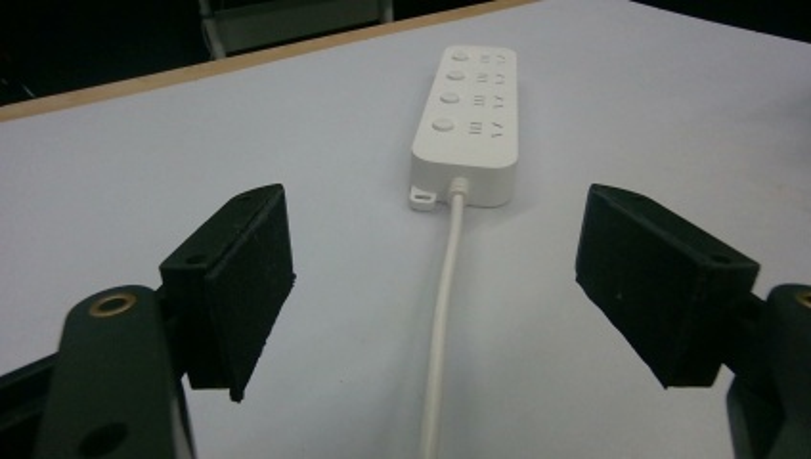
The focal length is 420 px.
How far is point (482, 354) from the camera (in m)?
0.194
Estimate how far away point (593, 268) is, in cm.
10.2
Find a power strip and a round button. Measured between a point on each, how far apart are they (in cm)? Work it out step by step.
Power strip: at (465, 140), depth ≈ 27.5 cm
Round button: at (442, 125), depth ≈ 28.5 cm
Difference across the image ≈ 1.9 cm
Depth difference = 28.5 − 27.5 = 1.0 cm
Distance = √(difference across the image² + depth difference²) = √(1.9² + 1.0²) = 2.1 cm
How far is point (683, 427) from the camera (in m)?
0.167
